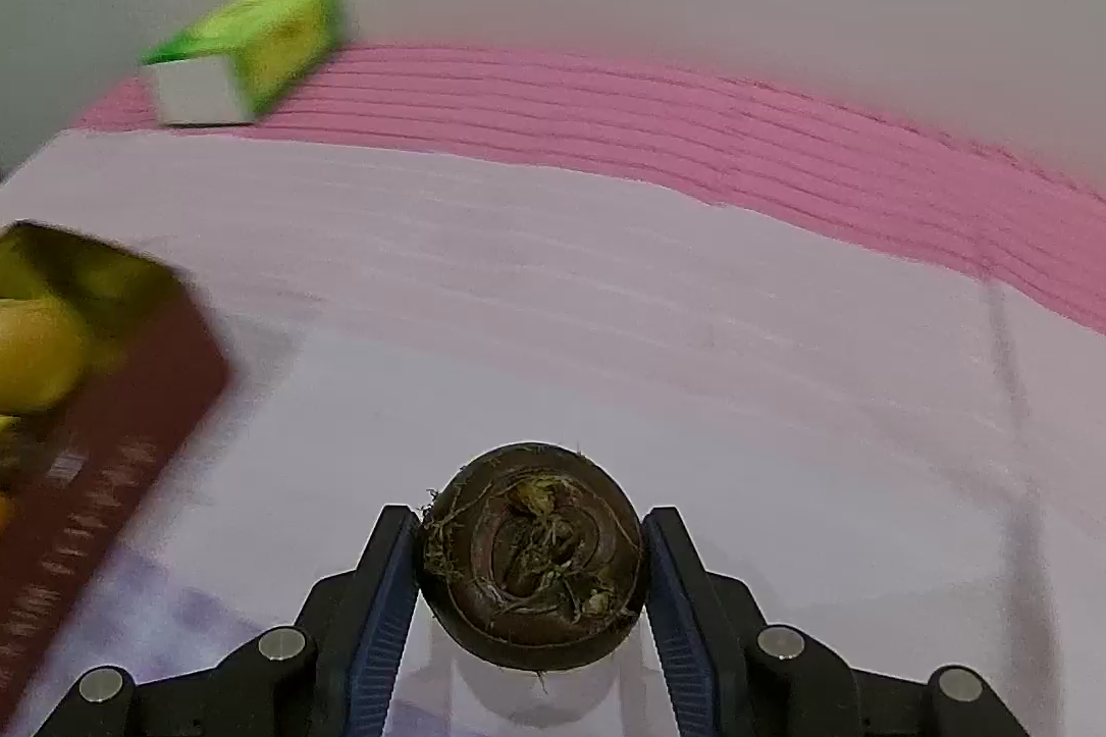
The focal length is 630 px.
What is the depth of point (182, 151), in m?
0.364
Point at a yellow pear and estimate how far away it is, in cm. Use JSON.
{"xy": [13, 355], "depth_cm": 18.6}
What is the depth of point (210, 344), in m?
0.212
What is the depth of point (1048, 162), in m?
0.301
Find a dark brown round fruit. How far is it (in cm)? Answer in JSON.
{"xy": [529, 557], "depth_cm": 9.9}
